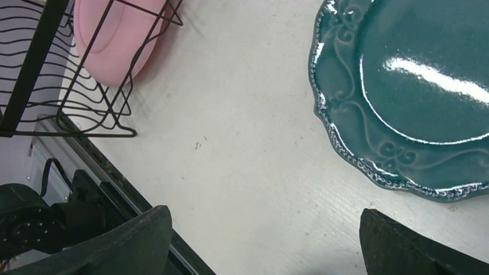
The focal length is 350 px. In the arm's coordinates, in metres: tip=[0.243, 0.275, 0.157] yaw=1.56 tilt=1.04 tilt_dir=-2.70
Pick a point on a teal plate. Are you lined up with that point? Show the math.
Teal plate: at (460, 66)
Where the gripper would land if it went straight down: (382, 196)
Error right in the image ~ 0.057 m
Error up in the image ~ 0.090 m
Image right, in the arm's axes = (cos(yaw), sin(yaw)) = (cos(1.56), sin(1.56)) = (0.011, 1.000)
Image up, in the arm's axes = (-sin(yaw), cos(yaw)) = (-1.000, 0.011)
Move = error right * image right + error up * image up = 0.057 * (0.011, 1.000) + 0.090 * (-1.000, 0.011) = (-0.089, 0.058) m
Target = tip + move = (0.243, 0.275) + (-0.089, 0.058) = (0.154, 0.333) m
Length of the move = sqrt((-0.089)**2 + 0.058**2) = 0.106 m
Lined up (within 0.02 m)? 0.106 >= 0.02, so no
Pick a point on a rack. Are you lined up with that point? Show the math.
Rack: at (36, 30)
Where the gripper would land if it went straight down: (382, 196)
Error right in the image ~ -0.230 m
Error up in the image ~ 0.137 m
Image right, in the arm's axes = (cos(yaw), sin(yaw)) = (cos(1.56), sin(1.56)) = (0.011, 1.000)
Image up, in the arm's axes = (-sin(yaw), cos(yaw)) = (-1.000, 0.011)
Move = error right * image right + error up * image up = -0.230 * (0.011, 1.000) + 0.137 * (-1.000, 0.011) = (-0.140, -0.228) m
Target = tip + move = (0.243, 0.275) + (-0.140, -0.228) = (0.103, 0.047) m
Length of the move = sqrt((-0.140)**2 + (-0.228)**2) = 0.268 m
Lined up (within 0.02 m)? 0.268 >= 0.02, so no
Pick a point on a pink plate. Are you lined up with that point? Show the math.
Pink plate: at (127, 24)
Where the gripper would land if it went straight down: (382, 196)
Error right in the image ~ -0.280 m
Error up in the image ~ 0.193 m
Image right, in the arm's axes = (cos(yaw), sin(yaw)) = (cos(1.56), sin(1.56)) = (0.011, 1.000)
Image up, in the arm's axes = (-sin(yaw), cos(yaw)) = (-1.000, 0.011)
Move = error right * image right + error up * image up = -0.280 * (0.011, 1.000) + 0.193 * (-1.000, 0.011) = (-0.196, -0.278) m
Target = tip + move = (0.243, 0.275) + (-0.196, -0.278) = (0.047, -0.003) m
Length of the move = sqrt((-0.196)**2 + (-0.278)**2) = 0.340 m
Lined up (within 0.02 m)? 0.340 >= 0.02, so no
